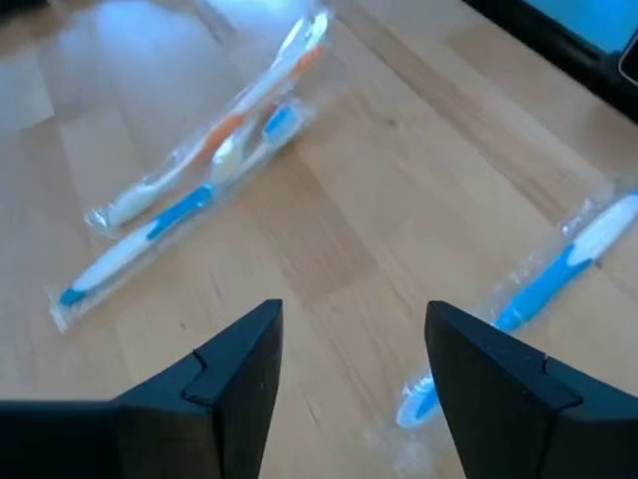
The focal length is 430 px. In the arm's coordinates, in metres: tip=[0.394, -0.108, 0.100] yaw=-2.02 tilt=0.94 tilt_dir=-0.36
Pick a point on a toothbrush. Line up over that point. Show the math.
Toothbrush: at (99, 280)
Going straight down, the gripper lands at: (367, 411)
Error right in the picture ≈ -0.148 m
Error up in the picture ≈ 0.075 m
Picture right, in the arm's axes = (cos(yaw), sin(yaw)) = (cos(-2.02), sin(-2.02)) = (-0.434, -0.901)
Picture up, in the arm's axes = (-sin(yaw), cos(yaw)) = (0.901, -0.434)
Move = error right * picture right + error up * picture up = -0.148 * (-0.434, -0.901) + 0.075 * (0.901, -0.434) = (0.132, 0.101) m
New position = tip + move = (0.394, -0.108) + (0.132, 0.101) = (0.526, -0.007) m
Distance to move = sqrt(0.132^2 + 0.101^2) = 0.166 m
Already lined up (within 0.02 m)? 0.166 >= 0.02, so no
